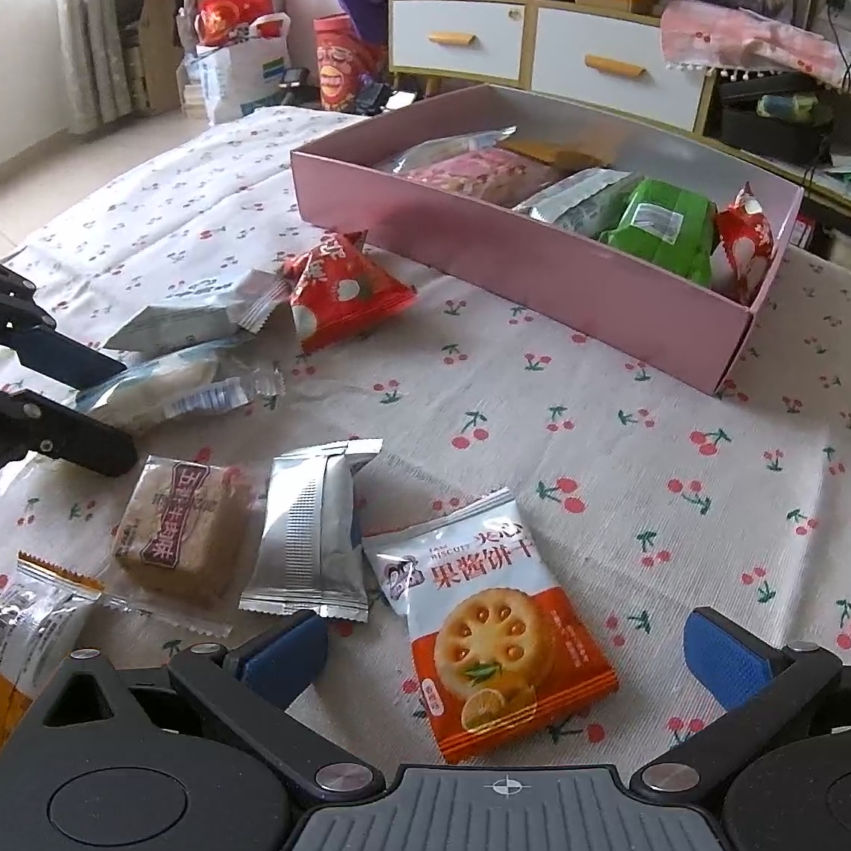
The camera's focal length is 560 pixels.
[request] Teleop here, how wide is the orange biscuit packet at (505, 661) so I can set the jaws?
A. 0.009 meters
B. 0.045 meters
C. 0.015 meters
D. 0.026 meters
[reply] B. 0.045 meters
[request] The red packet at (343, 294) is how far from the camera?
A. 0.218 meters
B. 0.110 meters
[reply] A. 0.218 meters
